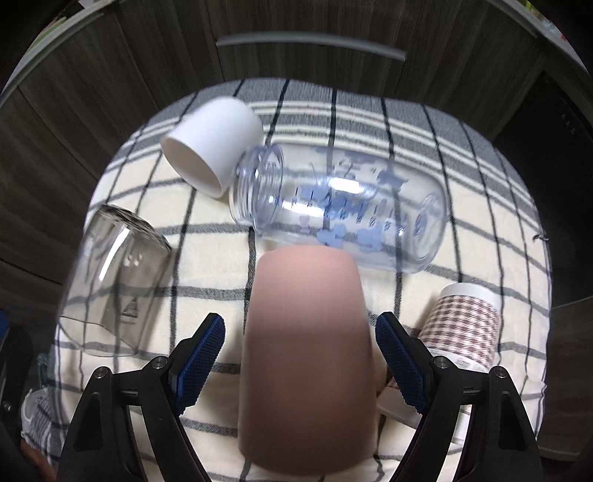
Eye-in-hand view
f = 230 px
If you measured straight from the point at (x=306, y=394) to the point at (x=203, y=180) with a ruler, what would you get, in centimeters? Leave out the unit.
16

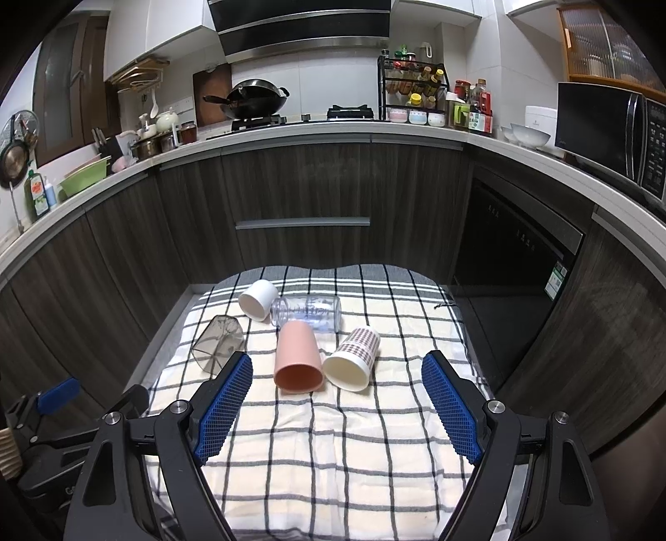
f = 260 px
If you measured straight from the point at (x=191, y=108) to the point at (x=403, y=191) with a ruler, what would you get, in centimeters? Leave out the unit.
141

